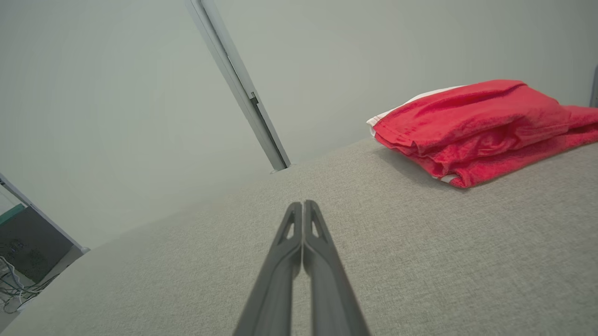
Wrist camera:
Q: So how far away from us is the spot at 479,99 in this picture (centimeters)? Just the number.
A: 26.2
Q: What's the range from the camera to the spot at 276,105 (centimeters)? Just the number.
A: 71.6
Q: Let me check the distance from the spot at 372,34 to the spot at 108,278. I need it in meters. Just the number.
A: 0.809
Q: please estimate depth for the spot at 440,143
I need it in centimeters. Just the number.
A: 22.8
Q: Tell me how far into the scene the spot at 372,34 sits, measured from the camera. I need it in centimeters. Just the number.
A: 61.5
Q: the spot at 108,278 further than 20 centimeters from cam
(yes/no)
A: Yes.
